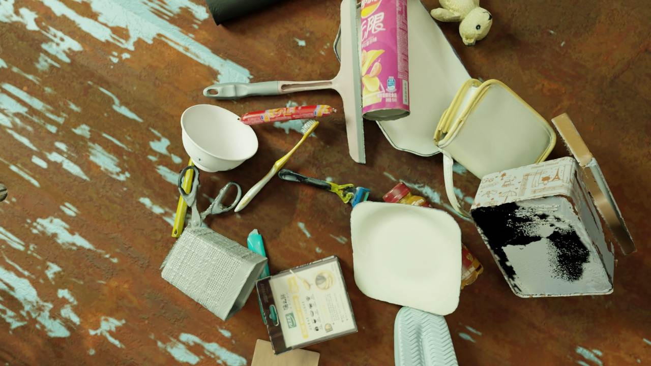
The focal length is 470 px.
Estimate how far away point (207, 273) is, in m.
0.63
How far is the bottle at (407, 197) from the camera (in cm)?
69.4
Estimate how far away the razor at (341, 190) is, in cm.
72.3
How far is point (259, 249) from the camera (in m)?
0.71
